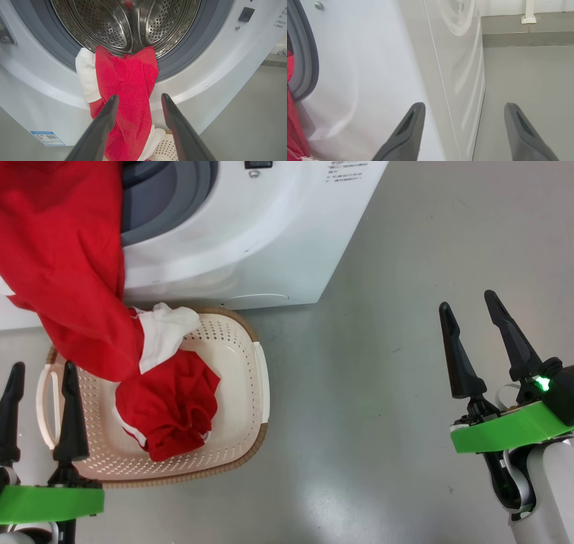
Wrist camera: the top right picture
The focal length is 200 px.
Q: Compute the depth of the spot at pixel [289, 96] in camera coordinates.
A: The spot at pixel [289, 96] sits about 35.0 centimeters away.
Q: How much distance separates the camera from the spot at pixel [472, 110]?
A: Roughly 52.2 centimeters from the viewpoint.
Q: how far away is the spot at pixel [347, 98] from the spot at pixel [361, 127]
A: Roughly 4.9 centimeters in a straight line.
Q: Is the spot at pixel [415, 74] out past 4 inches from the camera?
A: yep
